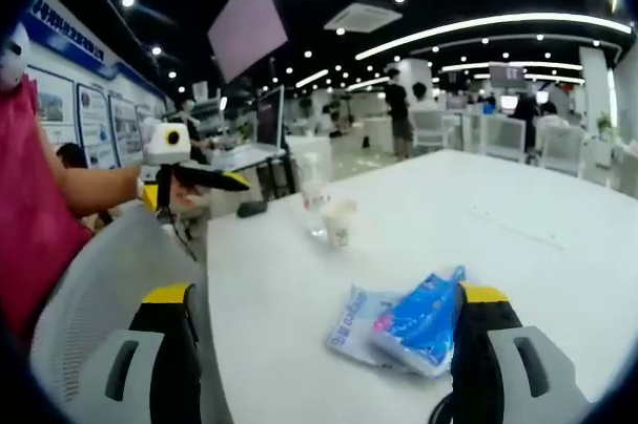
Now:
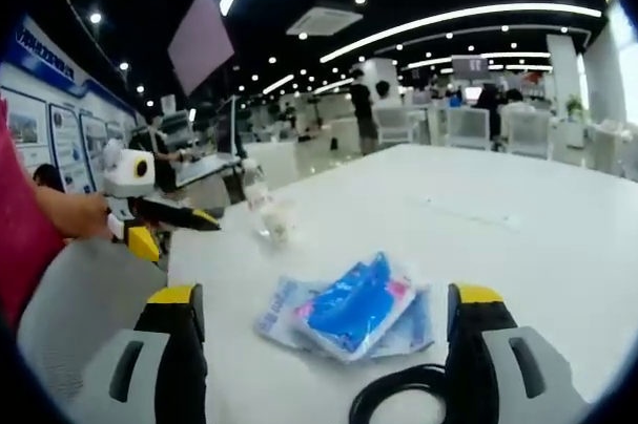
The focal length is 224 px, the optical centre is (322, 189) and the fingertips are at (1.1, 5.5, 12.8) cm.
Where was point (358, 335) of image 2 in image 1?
[440, 349]
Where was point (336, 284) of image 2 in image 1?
[410, 297]
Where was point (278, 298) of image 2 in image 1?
[350, 310]
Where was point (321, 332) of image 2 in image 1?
[409, 348]
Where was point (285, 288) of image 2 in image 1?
[357, 299]
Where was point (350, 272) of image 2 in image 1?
[423, 284]
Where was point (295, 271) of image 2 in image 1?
[361, 279]
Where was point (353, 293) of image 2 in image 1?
[437, 308]
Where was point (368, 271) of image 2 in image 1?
[449, 286]
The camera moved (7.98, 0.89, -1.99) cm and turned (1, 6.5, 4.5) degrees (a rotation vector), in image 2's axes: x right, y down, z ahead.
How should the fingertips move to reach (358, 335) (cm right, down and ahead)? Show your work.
Same point in image 1: (440, 349)
Lens distortion: too large to triangulate
Depth by eye ≈ 19.5 cm
Right of the camera ≈ 3.8 cm
Down from the camera ≈ 15.2 cm
From the fingertips = (right, down, depth) − fingertips = (3.8, 15.2, 19.5) − (1.1, 5.5, 12.8) = (2.7, 9.7, 6.7) cm
Would the fingertips close on that exact spot? no
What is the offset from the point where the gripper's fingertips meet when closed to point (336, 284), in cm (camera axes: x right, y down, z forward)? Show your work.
Same point in image 1: (410, 297)
Lens distortion: too large to triangulate
Depth by eye ≈ 27.2 cm
Right of the camera ≈ 1.8 cm
Down from the camera ≈ 12.4 cm
From the fingertips = (right, down, depth) − fingertips = (1.8, 12.4, 27.2) − (1.1, 5.5, 12.8) = (0.7, 6.9, 14.4) cm
Would the fingertips close on that exact spot? no
